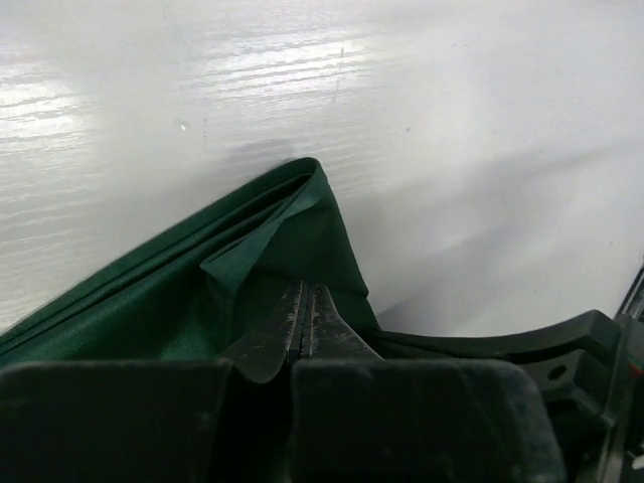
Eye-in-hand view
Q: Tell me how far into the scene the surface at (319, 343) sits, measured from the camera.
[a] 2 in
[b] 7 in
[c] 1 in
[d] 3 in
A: d
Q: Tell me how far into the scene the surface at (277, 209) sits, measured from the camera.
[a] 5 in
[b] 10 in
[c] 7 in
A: c
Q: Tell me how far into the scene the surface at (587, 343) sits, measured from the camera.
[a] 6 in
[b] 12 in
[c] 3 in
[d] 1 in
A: a
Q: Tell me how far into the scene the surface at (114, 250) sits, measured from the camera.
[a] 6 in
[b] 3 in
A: a
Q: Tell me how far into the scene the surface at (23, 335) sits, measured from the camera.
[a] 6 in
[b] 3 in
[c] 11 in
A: a
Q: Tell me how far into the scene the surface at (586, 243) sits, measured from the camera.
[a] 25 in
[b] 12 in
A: b
